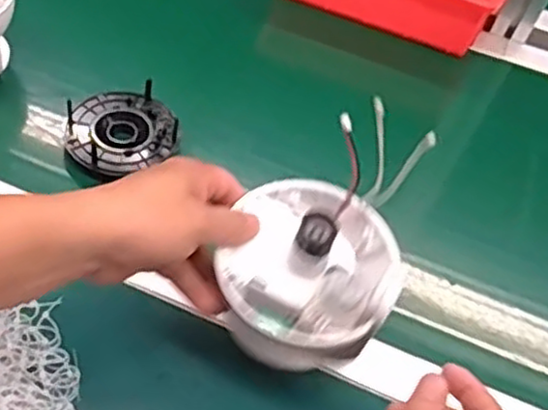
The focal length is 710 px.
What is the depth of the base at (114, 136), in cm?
63.6
